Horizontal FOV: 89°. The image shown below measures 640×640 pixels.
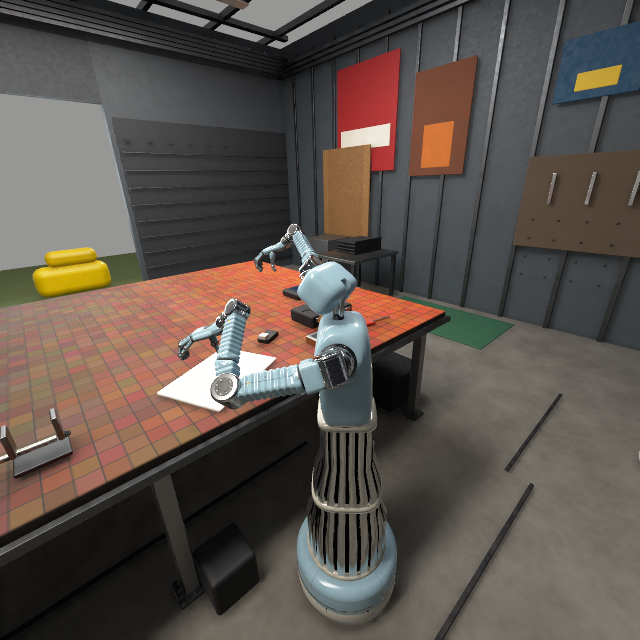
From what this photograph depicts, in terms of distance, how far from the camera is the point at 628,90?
3069 millimetres

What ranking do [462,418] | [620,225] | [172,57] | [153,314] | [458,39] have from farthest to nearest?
[172,57]
[458,39]
[620,225]
[462,418]
[153,314]

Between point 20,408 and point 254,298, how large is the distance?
5.327 feet

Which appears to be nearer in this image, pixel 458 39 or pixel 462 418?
pixel 462 418

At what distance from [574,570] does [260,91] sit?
767.2 cm

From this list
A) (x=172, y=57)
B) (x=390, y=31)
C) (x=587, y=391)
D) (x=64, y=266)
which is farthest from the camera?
(x=64, y=266)

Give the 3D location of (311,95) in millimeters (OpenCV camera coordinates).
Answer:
(-156, -4114, 5974)

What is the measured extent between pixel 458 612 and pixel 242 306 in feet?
5.339

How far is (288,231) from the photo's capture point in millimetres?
1658

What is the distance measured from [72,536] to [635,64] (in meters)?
5.681

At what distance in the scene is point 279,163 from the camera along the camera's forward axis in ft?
22.712

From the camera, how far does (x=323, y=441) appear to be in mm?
1199

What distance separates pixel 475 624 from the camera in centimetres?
140.9

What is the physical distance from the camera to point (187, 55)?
516.4 centimetres

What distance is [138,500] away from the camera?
2.013 m

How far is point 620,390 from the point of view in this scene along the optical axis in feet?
9.583

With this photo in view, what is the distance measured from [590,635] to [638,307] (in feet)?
11.220

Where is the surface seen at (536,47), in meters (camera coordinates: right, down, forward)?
(2.335, -2.939, 3.516)

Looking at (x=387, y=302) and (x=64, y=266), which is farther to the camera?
(x=64, y=266)

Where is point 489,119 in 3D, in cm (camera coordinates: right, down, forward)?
(207.4, -245.3, 398.8)

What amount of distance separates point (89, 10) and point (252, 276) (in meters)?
4.360

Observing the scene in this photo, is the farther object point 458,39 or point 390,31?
point 390,31

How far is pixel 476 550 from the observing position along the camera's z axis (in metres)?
1.691
